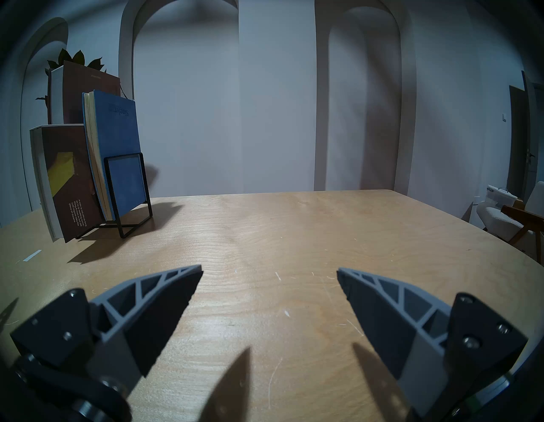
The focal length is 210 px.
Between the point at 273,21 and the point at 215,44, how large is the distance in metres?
0.438

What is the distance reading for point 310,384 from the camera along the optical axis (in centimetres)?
12.4

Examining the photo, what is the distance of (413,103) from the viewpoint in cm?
138.1

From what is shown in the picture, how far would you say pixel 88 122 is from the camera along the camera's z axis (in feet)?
0.923

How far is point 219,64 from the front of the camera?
133.7cm

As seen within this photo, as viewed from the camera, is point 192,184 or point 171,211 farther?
point 192,184

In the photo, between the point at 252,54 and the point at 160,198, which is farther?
the point at 252,54

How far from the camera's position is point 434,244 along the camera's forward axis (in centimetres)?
29.8

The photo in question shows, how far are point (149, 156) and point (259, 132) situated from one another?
855mm

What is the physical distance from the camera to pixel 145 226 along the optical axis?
39.4 centimetres

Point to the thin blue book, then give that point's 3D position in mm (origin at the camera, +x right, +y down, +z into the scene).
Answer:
(117, 153), at (-280, -108, 351)

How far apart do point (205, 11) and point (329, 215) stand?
172.7 centimetres

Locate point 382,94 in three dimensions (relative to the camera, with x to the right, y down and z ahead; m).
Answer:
(0.902, -0.925, 1.497)

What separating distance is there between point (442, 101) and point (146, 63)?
2.248 m

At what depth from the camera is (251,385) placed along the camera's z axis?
12.5 centimetres

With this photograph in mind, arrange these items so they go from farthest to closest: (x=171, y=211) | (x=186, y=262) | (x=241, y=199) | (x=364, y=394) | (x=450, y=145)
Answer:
(x=450, y=145)
(x=241, y=199)
(x=171, y=211)
(x=186, y=262)
(x=364, y=394)

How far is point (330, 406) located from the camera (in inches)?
4.25

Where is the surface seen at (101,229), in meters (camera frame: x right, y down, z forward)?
(-0.340, 0.036, 0.379)
